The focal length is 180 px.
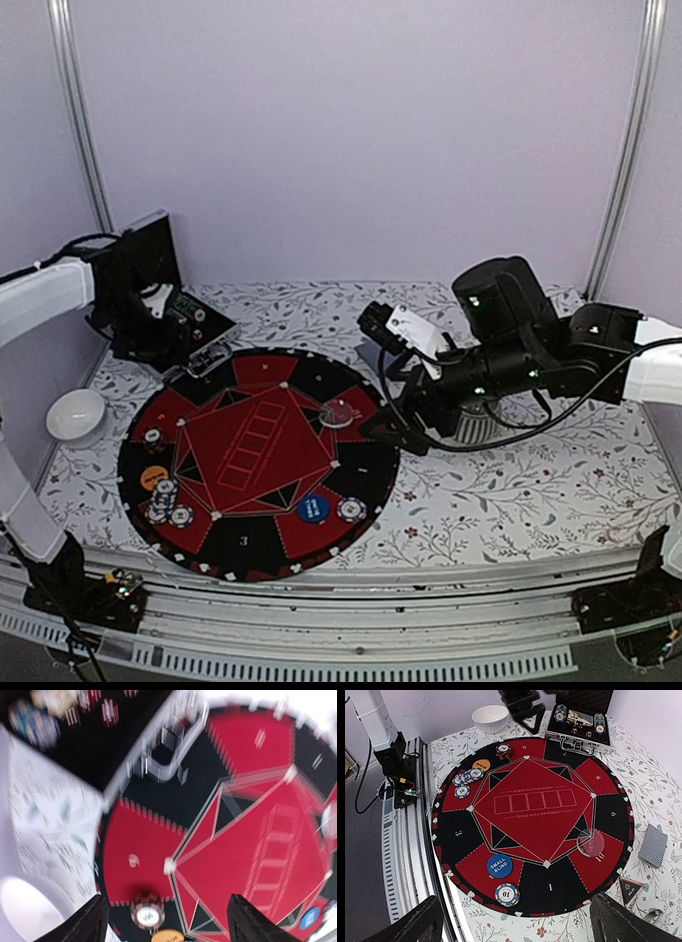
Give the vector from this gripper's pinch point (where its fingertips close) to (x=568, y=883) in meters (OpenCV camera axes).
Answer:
(0.101, 0.075, 0.215)

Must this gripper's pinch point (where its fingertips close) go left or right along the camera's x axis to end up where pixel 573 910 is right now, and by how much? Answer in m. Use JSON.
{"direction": "right", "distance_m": 0.107}

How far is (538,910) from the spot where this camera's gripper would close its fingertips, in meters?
0.23

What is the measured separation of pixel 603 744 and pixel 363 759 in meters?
0.86

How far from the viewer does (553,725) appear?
1.670ft

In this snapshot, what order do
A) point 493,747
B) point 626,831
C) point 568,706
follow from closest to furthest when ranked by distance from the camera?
point 626,831 < point 493,747 < point 568,706

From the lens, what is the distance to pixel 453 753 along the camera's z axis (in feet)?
1.64

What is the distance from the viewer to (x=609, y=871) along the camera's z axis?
1.024 feet

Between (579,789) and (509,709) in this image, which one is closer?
(509,709)

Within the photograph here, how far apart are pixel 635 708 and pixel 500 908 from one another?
0.73 meters

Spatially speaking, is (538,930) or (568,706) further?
(568,706)

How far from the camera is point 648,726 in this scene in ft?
1.45

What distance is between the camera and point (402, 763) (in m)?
0.40

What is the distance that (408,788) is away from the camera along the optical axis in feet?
1.37

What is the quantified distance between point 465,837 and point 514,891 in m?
0.15

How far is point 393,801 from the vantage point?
0.42 metres

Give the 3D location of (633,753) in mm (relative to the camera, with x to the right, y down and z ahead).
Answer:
(397, -204, 481)

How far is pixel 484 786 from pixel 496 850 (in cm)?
16.6

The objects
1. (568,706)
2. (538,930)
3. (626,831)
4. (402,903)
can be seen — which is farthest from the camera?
(568,706)

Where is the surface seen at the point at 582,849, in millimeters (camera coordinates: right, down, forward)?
(135, 69, 333)

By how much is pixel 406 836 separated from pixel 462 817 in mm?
147

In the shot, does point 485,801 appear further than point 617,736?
No

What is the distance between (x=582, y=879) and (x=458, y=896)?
0.783 feet

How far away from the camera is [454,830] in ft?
1.22

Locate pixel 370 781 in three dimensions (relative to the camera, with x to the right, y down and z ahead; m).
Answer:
(-0.496, -0.117, 0.473)

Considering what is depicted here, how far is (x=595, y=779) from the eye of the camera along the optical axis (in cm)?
42.5

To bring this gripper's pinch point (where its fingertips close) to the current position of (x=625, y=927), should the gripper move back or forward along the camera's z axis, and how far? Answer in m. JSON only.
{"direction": "back", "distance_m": 0.036}
